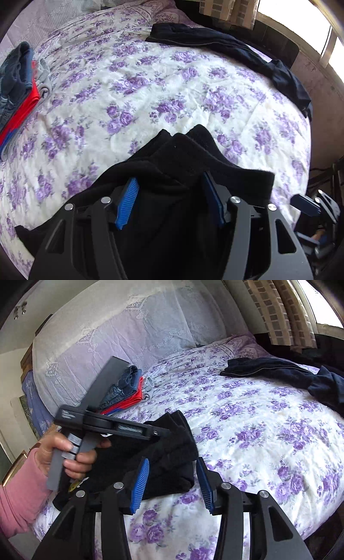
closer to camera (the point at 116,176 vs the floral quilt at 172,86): The point at 116,176.
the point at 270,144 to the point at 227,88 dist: 128 millimetres.
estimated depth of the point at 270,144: 174 millimetres.
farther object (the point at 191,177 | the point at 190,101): The point at 190,101.
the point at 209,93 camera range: 209 millimetres.
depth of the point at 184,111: 184 millimetres.
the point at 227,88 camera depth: 222 millimetres.
